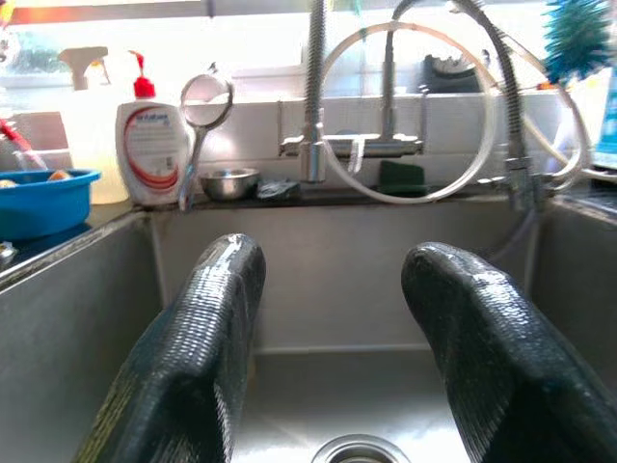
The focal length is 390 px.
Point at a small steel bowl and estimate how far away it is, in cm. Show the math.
Location: (228, 183)
Edges: (202, 186), (257, 183)
Size in pixels = √((257 - 202)² + (186 - 183)²) = 55 px
Actual size ≈ 7.1 cm
Distance = focal length · actual size / size in pixels = 390 · 7.1 / 55 = 50.3 cm
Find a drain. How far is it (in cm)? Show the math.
Location: (359, 448)
Edges: (321, 449), (398, 449)
Size in pixels = 398 - 321 = 77 px
Actual size ≈ 8.0 cm
Distance = focal length · actual size / size in pixels = 390 · 8.0 / 77 = 40.5 cm
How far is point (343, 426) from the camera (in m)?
0.432
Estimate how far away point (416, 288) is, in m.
0.098
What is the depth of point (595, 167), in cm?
50.4
